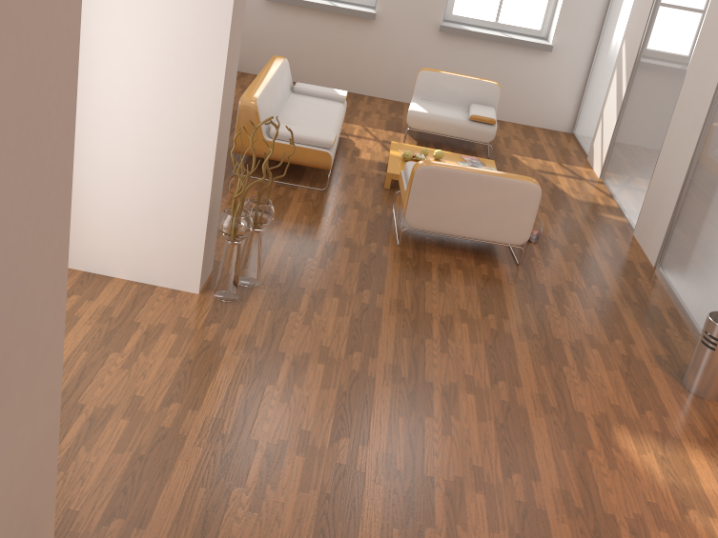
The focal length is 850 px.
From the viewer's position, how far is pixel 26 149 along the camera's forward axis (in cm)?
207

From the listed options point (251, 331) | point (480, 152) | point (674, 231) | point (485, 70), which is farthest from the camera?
point (485, 70)

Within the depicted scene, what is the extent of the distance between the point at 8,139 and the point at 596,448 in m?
3.27

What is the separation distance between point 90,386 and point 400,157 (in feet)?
14.3

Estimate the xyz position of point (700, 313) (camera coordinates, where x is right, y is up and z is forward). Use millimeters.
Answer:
(2252, -292, 5726)

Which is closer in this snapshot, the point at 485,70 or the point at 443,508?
the point at 443,508

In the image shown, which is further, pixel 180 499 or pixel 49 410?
pixel 180 499

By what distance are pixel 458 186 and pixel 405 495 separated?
109 inches

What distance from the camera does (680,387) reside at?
5006mm

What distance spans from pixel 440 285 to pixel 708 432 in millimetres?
1850

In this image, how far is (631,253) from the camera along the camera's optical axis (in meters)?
6.89

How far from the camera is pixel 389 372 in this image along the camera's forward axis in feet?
14.9

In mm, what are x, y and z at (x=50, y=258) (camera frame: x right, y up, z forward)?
(-891, 30, 2401)

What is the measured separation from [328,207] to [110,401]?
3110 mm

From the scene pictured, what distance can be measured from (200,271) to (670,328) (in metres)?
3.12

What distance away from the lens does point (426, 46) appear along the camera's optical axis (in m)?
10.1

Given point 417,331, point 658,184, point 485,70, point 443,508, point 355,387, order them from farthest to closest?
point 485,70 → point 658,184 → point 417,331 → point 355,387 → point 443,508

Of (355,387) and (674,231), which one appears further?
(674,231)

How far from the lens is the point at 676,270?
627cm

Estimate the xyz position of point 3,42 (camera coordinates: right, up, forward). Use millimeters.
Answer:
(-794, 506, 1831)

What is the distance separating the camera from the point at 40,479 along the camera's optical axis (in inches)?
107

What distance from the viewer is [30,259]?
7.38ft

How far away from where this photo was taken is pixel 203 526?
10.7 feet
